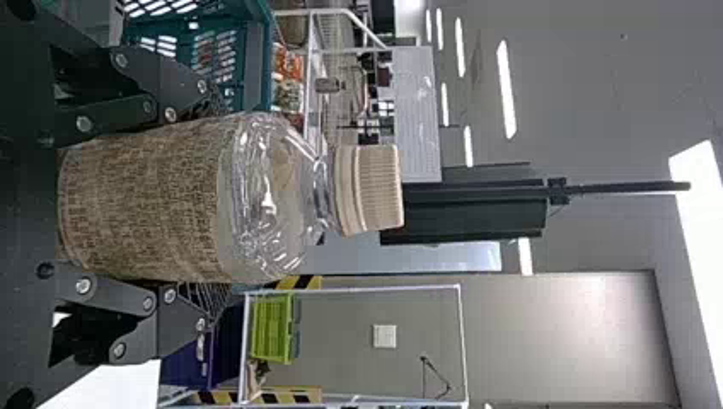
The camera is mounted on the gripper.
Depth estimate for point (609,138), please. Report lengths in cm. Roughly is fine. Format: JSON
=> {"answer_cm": 251}
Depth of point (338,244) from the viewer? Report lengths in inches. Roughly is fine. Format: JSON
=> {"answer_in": 90}
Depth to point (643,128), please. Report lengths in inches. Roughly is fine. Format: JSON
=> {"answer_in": 85}
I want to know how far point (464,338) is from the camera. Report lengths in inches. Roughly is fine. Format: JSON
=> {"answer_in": 83}
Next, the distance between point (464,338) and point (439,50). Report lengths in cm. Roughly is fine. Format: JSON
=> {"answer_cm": 787}
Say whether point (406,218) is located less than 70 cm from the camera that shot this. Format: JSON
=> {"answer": false}
